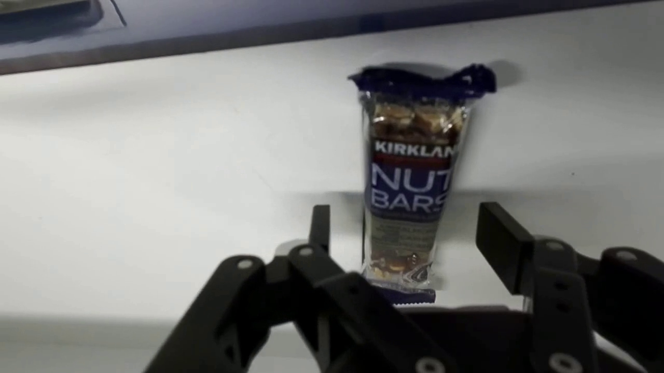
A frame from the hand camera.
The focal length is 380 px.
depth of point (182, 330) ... 8.9 cm
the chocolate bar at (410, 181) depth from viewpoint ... 14.9 cm
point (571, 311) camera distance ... 8.8 cm
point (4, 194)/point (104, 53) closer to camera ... point (104, 53)
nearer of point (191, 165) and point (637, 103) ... point (637, 103)
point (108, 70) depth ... 15.1 cm
